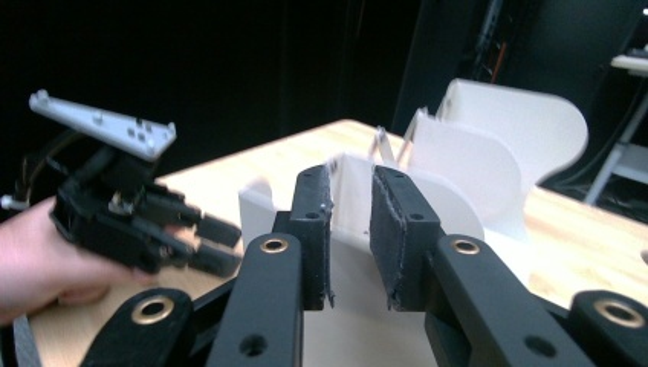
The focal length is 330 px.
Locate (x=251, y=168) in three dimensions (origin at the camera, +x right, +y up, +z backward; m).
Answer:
(-0.112, 0.022, -0.519)

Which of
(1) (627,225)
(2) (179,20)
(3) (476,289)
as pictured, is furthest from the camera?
(2) (179,20)

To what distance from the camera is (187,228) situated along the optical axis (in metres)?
0.303

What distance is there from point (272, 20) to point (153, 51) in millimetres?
479

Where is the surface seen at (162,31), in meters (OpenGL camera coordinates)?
(-0.511, 0.484, -1.050)

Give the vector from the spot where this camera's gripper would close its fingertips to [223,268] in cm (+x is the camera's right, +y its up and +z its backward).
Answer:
(-9.0, -6.3, -15.7)

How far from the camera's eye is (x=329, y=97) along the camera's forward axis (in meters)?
1.596

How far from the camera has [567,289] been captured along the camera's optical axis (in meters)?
0.334

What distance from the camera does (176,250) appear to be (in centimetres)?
24.7

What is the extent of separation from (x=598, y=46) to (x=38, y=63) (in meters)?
1.903

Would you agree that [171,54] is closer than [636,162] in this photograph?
Yes

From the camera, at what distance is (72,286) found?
23.9 cm

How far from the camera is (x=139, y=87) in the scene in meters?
1.071

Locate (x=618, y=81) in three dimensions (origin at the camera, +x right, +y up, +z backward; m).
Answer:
(1.203, 0.414, -1.347)

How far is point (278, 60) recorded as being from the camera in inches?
55.18

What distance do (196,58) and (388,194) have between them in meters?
1.249

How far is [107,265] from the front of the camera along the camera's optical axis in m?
0.240

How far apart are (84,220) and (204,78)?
1110 mm

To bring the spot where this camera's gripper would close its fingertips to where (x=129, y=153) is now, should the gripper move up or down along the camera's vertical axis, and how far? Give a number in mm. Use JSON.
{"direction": "up", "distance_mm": 27}

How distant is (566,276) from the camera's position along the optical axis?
1.154ft

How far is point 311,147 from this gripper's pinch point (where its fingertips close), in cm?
49.3

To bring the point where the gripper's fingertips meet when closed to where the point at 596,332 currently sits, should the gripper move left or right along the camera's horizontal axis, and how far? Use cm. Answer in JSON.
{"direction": "right", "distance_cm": 3.4}

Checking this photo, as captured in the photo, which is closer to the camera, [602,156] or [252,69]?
[252,69]

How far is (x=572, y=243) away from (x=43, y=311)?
552 millimetres

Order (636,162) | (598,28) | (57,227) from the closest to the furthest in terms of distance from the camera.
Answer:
(57,227) < (598,28) < (636,162)

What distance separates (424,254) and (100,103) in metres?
1.195

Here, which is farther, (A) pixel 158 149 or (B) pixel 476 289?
(A) pixel 158 149
